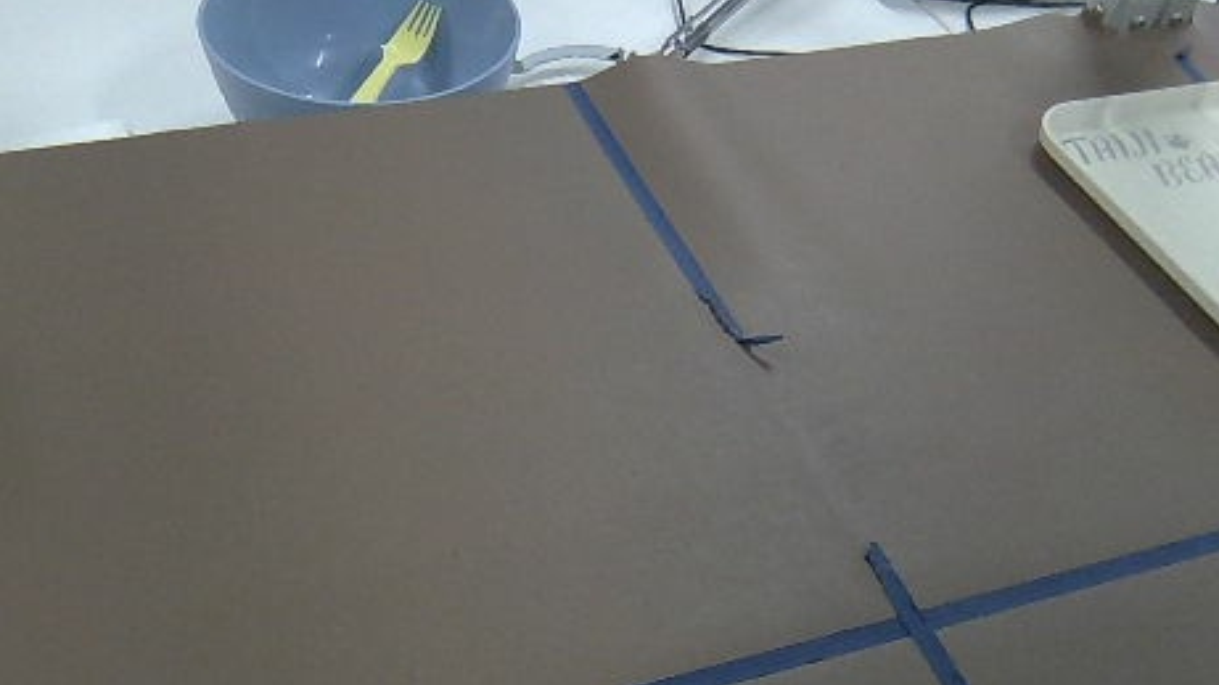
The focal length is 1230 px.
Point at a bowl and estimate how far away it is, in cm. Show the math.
Pixel: (297, 25)
Edges: (202, 42), (514, 6)
Size in pixels = √((514 − 202)² + (42 − 6)²) = 314 px
Physical size ≈ 19.6 cm
Distance = focal length × physical size / size in pixels = 1230 × 19.6 / 314 = 76.8 cm
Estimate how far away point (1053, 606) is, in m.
0.494
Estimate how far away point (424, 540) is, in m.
0.492
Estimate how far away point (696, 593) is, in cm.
48.6
